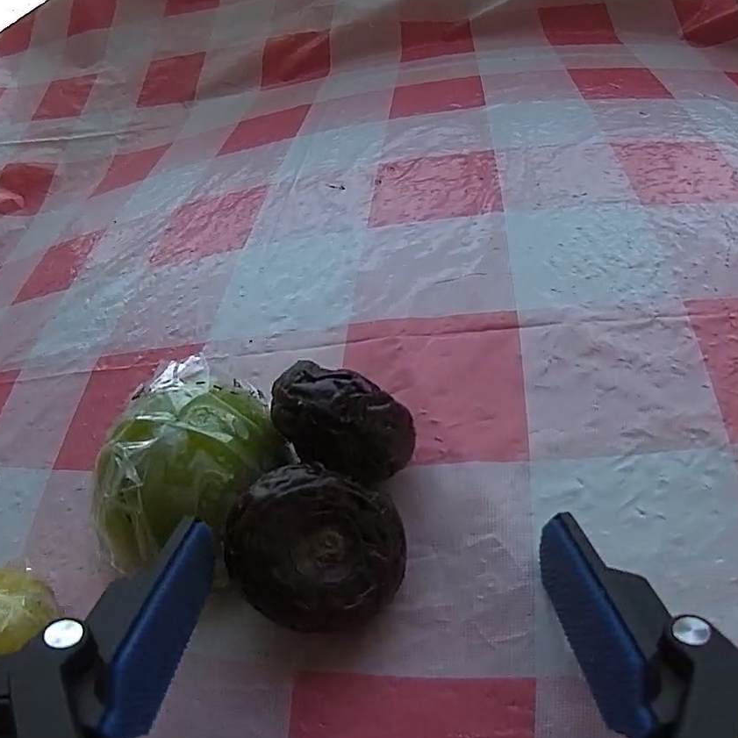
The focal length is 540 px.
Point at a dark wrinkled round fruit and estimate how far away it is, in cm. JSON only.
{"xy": [316, 544], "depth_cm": 11.3}
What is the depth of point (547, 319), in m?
0.166
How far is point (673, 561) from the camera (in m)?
0.112
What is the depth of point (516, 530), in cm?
12.7
